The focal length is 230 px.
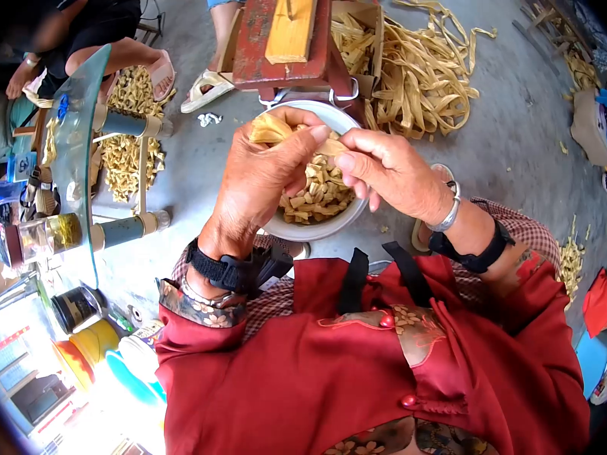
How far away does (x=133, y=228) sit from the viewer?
579mm

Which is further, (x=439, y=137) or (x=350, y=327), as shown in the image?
(x=439, y=137)

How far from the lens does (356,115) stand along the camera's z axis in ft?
1.438

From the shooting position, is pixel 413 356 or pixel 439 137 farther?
pixel 439 137

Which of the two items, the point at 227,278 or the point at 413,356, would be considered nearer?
the point at 413,356

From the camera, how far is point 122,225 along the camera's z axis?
1.782ft

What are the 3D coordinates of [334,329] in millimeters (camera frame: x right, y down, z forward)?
(28, 94, 200)

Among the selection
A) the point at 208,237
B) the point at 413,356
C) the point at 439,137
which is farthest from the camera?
the point at 439,137

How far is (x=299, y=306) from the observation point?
0.345m

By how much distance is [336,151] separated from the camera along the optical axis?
198 mm

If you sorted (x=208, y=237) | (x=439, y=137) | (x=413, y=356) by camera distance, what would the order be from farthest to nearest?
(x=439, y=137)
(x=208, y=237)
(x=413, y=356)

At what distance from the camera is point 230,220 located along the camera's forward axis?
186 millimetres

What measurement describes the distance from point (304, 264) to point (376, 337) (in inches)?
9.06

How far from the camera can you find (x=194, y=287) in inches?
8.11

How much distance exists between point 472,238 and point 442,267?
0.516 ft

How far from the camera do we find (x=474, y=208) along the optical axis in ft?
0.604

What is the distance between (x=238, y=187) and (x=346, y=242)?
1.785 feet

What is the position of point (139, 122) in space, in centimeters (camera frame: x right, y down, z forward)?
(-51.4, -32.5, 54.0)

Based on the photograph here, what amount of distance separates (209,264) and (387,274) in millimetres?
256

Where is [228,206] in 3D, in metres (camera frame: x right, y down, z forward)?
(-0.060, -0.017, 0.181)

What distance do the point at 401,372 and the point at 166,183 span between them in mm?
873

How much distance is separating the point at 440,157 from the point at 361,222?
313 millimetres

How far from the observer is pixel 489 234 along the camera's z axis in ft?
0.583
